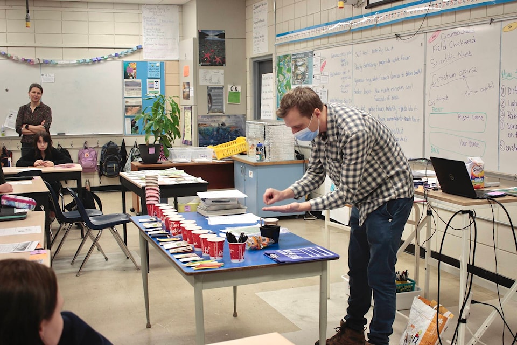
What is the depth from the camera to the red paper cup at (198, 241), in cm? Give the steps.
Edges: (200, 229), (200, 251)
Real size across the line of sight ≈ 11.0 cm
Apparent size = 251 - 229 = 22 px
Focal length ≈ 560 px
Distance = focal length * real size / apparent size = 560 * 11.0 / 22 = 280.0 cm
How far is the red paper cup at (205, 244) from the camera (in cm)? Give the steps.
Edges: (211, 232), (202, 257)
Real size across the line of sight ≈ 12.1 cm
Apparent size = sqrt((211 - 202)^2 + (257 - 232)^2) = 27 px
Distance = focal length * real size / apparent size = 560 * 12.1 / 27 = 251.0 cm
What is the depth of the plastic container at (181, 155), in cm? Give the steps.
Edges: (168, 155), (191, 155)
Real size across the line of sight ≈ 29.0 cm
Apparent size = 191 - 168 = 23 px
Distance = focal length * real size / apparent size = 560 * 29.0 / 23 = 706.1 cm
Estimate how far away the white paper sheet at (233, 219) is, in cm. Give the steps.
Edges: (208, 220), (259, 218)
Real size across the line of sight ≈ 31.3 cm
Apparent size = sqrt((259 - 208)^2 + (220 - 218)^2) = 51 px
Distance = focal length * real size / apparent size = 560 * 31.3 / 51 = 343.7 cm
